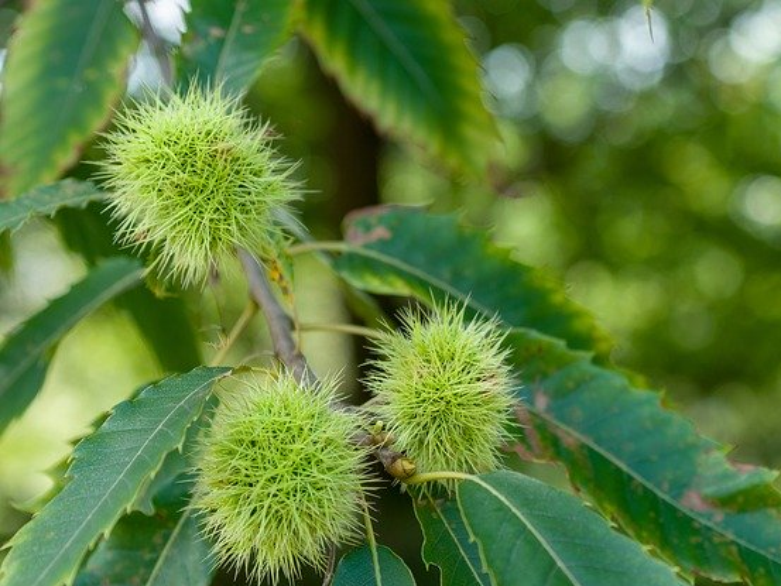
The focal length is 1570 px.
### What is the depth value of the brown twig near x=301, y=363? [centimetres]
About 47.6 centimetres.

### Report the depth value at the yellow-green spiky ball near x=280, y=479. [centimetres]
43.8 centimetres or so.

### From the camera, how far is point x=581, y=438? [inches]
Point x=581, y=438 sits about 20.7 inches away.

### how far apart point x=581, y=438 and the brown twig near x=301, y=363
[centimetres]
10.6 centimetres

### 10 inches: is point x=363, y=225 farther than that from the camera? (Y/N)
Y

